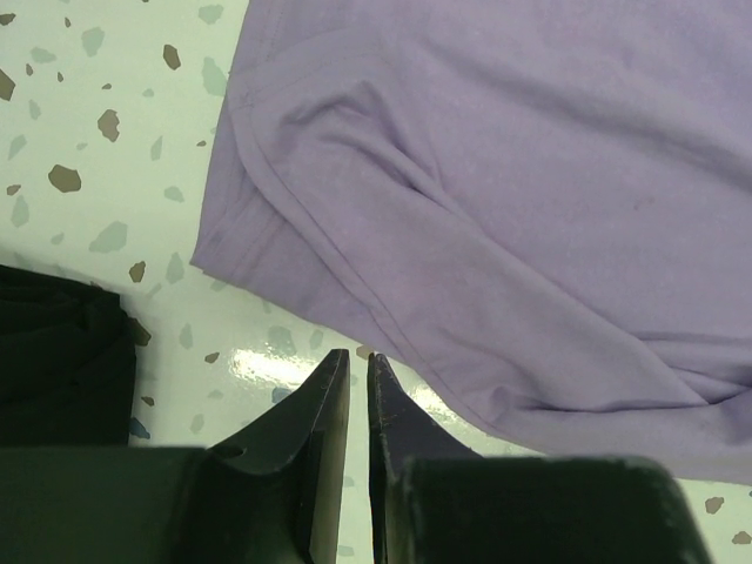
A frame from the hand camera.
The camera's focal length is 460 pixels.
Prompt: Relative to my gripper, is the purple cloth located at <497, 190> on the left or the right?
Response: right

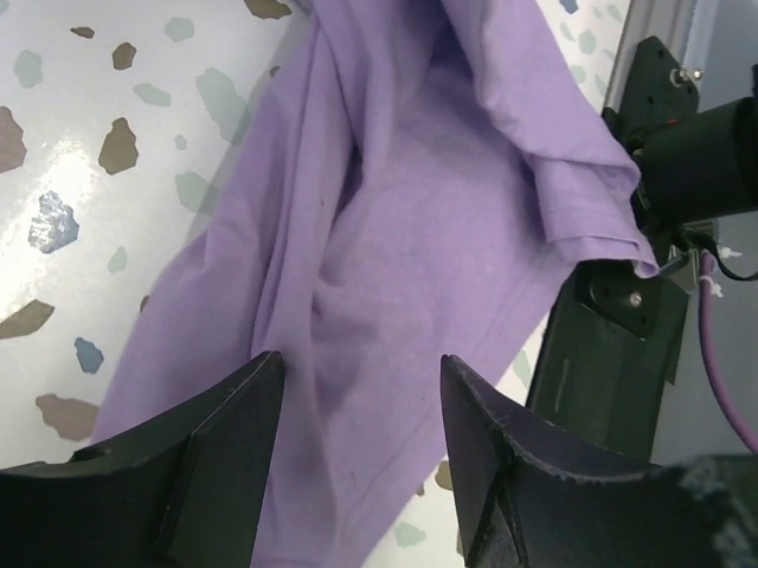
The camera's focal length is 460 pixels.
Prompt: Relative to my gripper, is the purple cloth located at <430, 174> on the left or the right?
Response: right

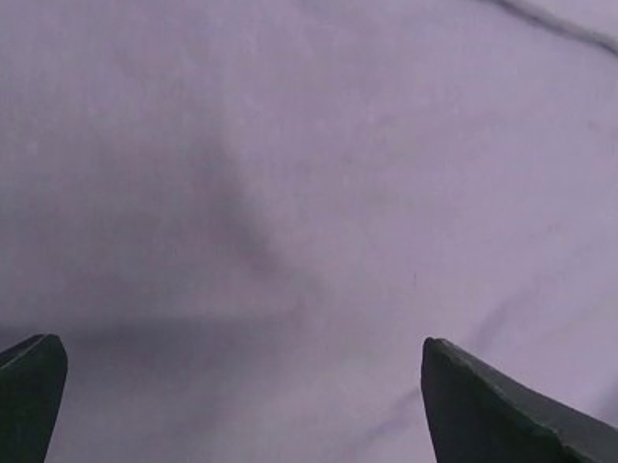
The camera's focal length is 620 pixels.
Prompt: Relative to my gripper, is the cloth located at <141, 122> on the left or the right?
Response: left

